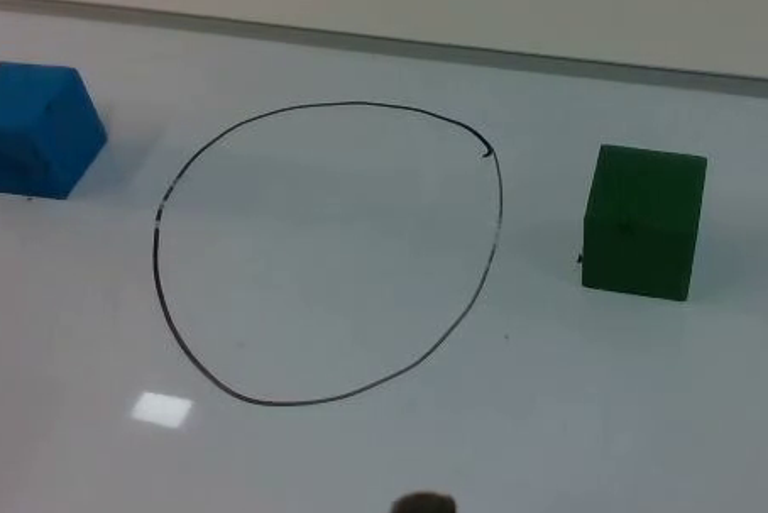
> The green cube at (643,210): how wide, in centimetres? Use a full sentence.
To fit around the green cube at (643,210), the fingers should spread 4.8 centimetres.
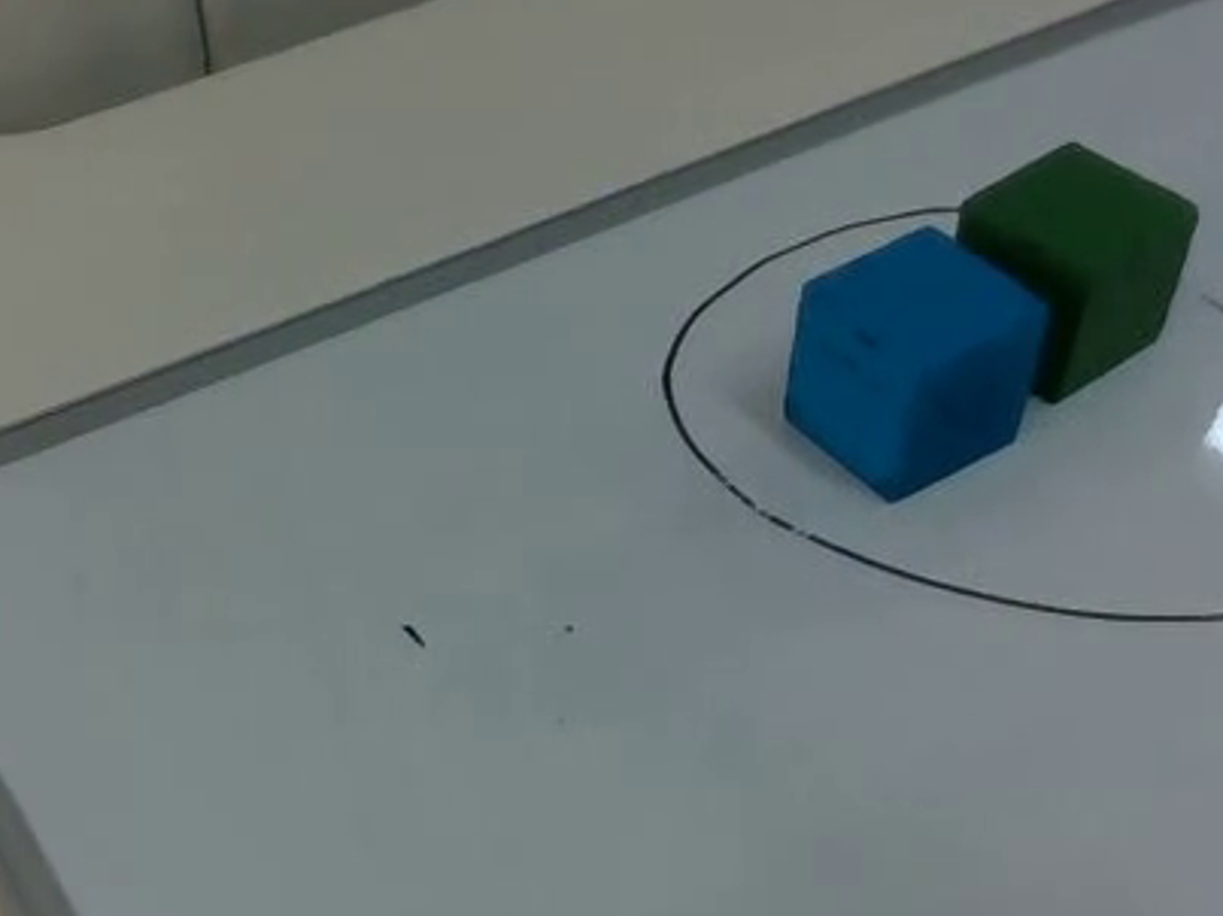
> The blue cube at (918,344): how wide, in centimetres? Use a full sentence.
To fit around the blue cube at (918,344), the fingers should spread 7.9 centimetres.
